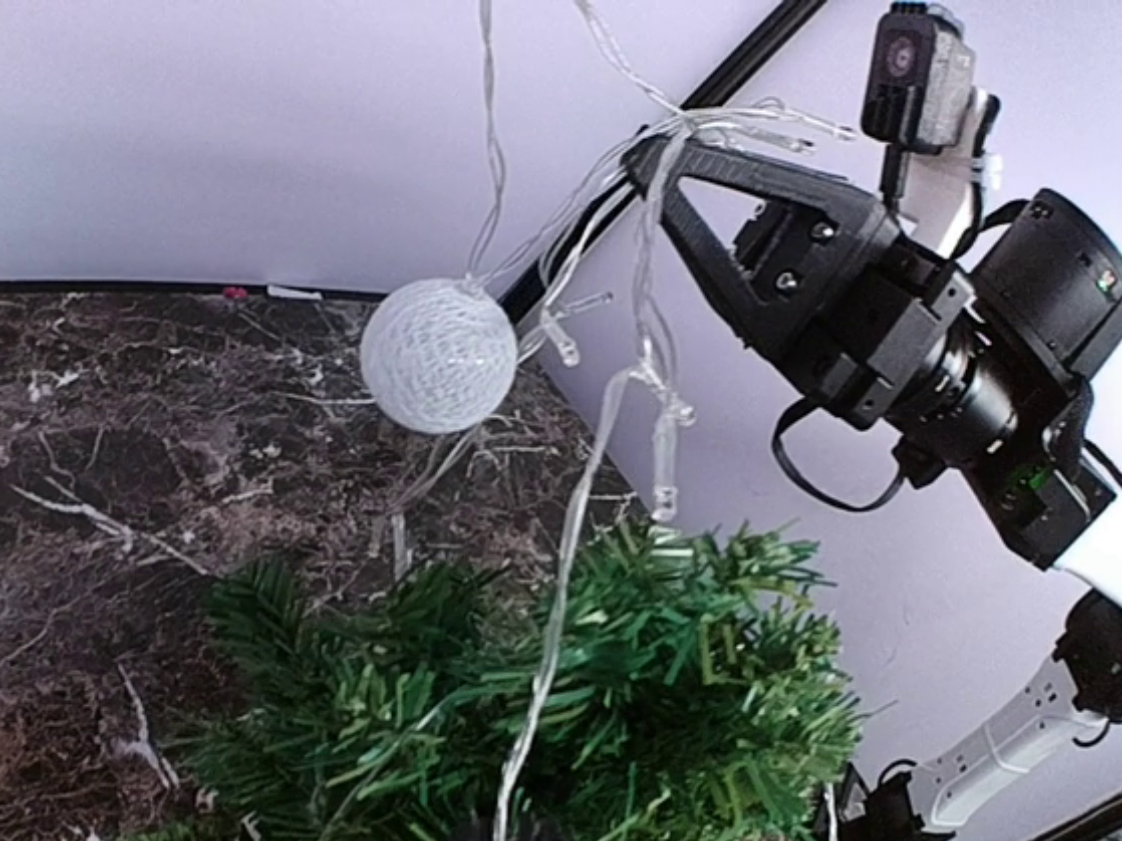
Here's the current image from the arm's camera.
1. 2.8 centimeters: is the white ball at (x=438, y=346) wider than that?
yes
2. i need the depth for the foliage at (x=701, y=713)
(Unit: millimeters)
around 142 millimeters
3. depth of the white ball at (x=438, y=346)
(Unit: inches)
around 8.5 inches
